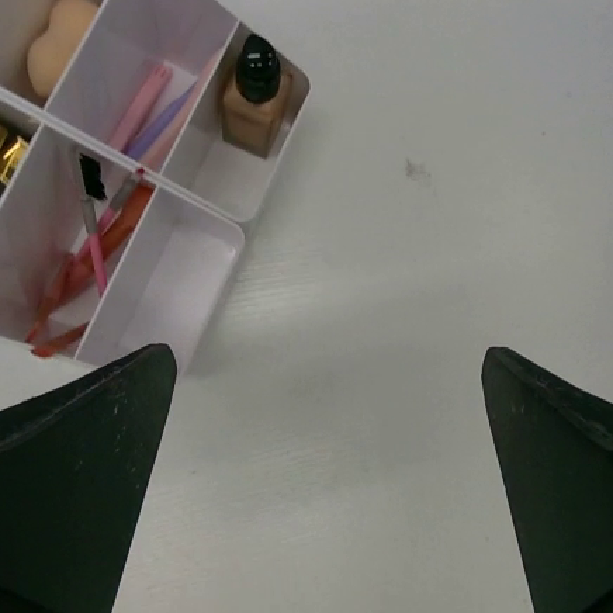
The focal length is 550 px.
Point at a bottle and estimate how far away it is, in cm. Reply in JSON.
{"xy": [253, 94], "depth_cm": 28.3}
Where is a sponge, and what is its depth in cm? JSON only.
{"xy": [61, 45], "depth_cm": 27.5}
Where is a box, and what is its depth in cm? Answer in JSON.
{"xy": [182, 283], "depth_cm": 34.7}
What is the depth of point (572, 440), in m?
0.09
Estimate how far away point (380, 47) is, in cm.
38.6
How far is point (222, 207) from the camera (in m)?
0.35
